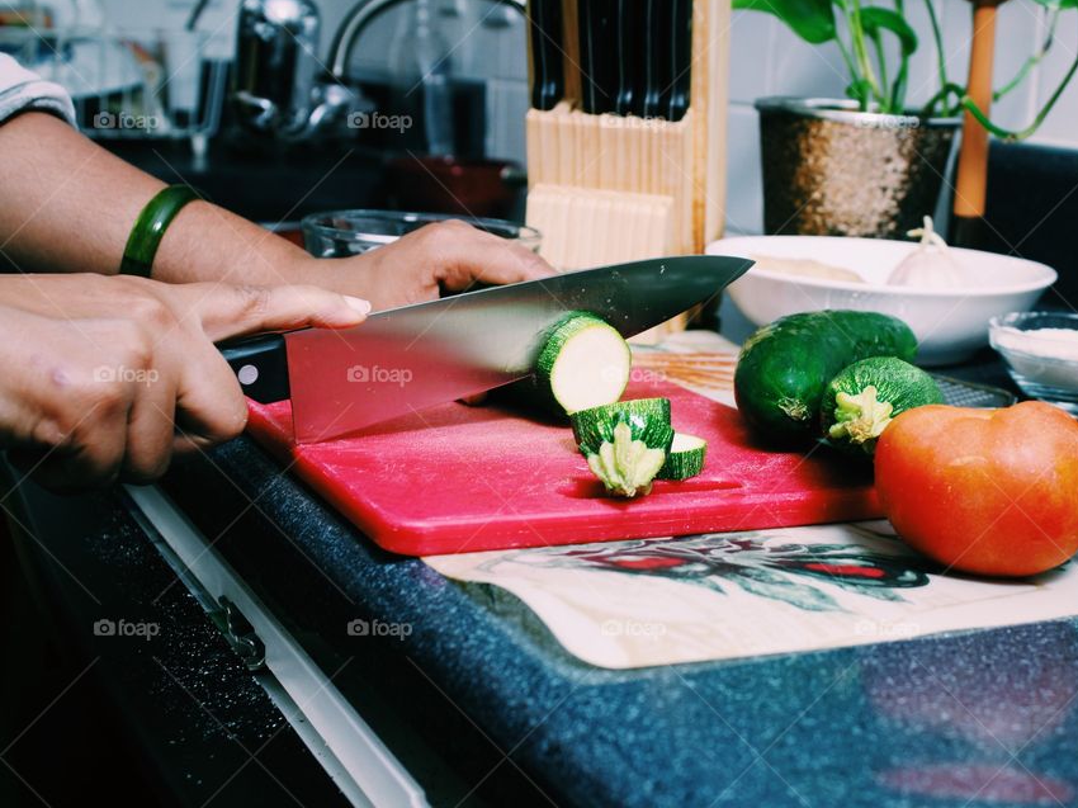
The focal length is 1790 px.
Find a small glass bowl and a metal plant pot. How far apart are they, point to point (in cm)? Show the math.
Small glass bowl: pixel (389, 228), depth ≈ 108.6 cm
Metal plant pot: pixel (850, 166), depth ≈ 107.2 cm
Offset across the image ≈ 28.0 cm
Depth offset = 108.6 − 107.2 = 1.4 cm
Total distance = √(offset across the image² + depth offset²) = √(28.0² + 1.4²) = 28.0 cm
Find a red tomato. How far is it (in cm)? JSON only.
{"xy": [992, 486], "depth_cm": 67.5}
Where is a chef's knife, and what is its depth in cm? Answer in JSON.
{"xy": [457, 343], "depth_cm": 82.5}
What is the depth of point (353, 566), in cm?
72.0
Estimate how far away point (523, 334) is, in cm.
84.2
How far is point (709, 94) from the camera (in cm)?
104.6
